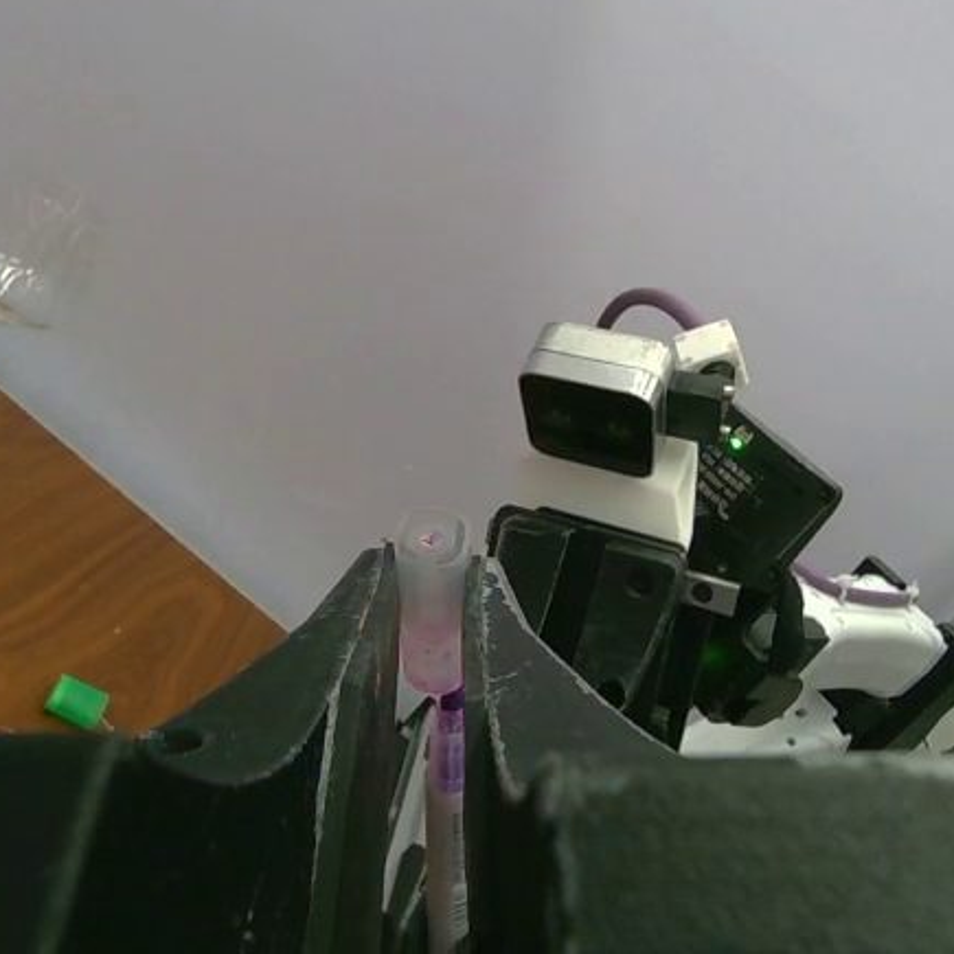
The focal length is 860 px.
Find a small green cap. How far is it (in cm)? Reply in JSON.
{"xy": [73, 700], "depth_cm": 50.2}
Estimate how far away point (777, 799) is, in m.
0.03
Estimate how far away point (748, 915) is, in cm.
3.0
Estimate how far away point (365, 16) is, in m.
0.70
